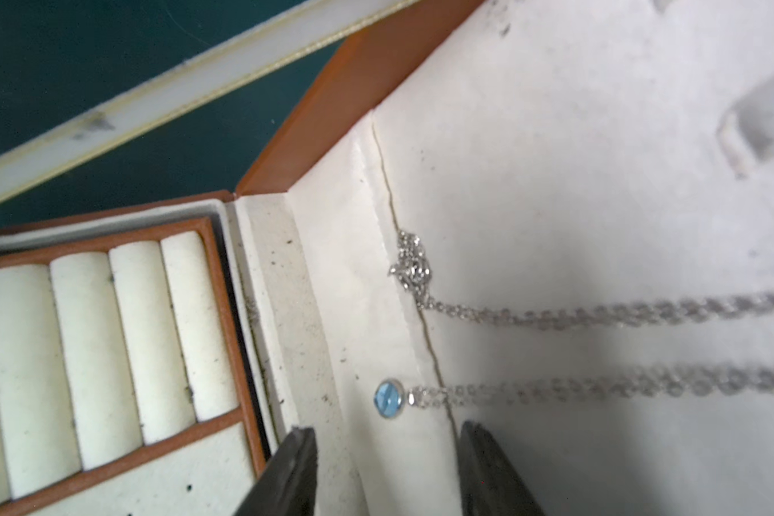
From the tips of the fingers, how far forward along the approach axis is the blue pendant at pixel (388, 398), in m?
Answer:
Roughly 0.019 m ahead of the tips.
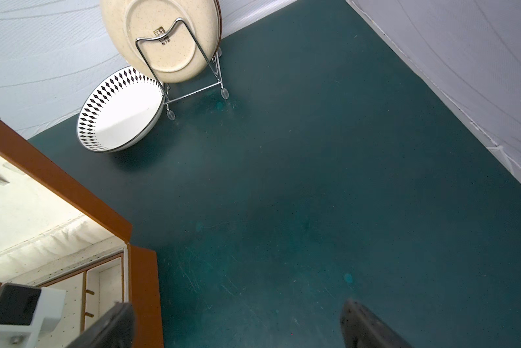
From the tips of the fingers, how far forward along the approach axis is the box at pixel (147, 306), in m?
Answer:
Roughly 0.130 m ahead of the tips.
